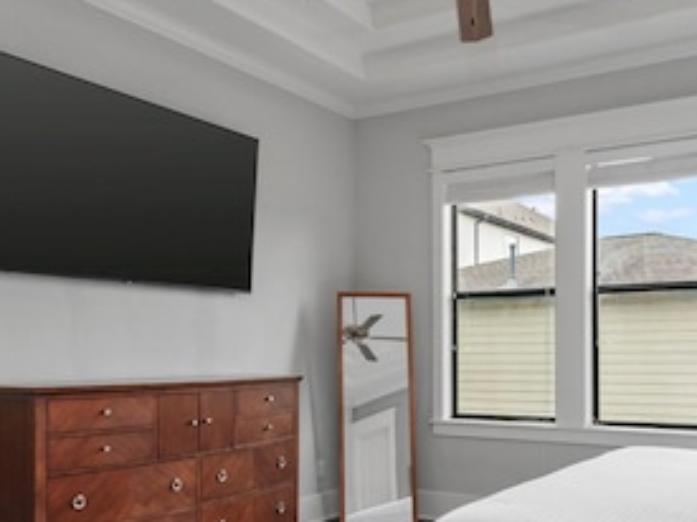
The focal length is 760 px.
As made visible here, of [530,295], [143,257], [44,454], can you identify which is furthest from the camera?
[530,295]

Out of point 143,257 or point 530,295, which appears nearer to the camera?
point 143,257

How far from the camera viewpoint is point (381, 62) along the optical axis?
5036mm

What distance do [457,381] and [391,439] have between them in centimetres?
63

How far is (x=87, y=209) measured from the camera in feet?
12.7

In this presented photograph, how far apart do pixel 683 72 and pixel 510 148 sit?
1.12 m

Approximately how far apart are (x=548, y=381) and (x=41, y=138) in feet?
9.99

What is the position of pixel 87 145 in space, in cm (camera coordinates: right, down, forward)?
(-117, -51, 389)

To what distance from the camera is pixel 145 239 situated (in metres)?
4.13

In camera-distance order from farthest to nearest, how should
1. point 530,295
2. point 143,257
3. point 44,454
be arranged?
point 530,295 → point 143,257 → point 44,454

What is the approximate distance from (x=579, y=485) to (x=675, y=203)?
2556 mm

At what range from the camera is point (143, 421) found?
350cm

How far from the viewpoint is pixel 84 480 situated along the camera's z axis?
10.7 feet

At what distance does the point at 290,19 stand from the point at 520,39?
4.27ft

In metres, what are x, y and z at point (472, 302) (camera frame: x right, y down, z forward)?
(0.86, 0.29, 5.10)

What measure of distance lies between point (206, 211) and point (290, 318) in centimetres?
94

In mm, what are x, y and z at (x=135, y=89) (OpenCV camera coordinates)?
(-1042, -843, 4276)

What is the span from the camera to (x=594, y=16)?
4186 mm

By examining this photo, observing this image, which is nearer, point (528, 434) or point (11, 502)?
point (11, 502)

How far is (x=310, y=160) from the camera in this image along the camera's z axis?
5.30m

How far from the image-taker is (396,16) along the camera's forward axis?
4.63 metres

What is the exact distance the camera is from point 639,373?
430cm

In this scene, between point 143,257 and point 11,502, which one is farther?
point 143,257
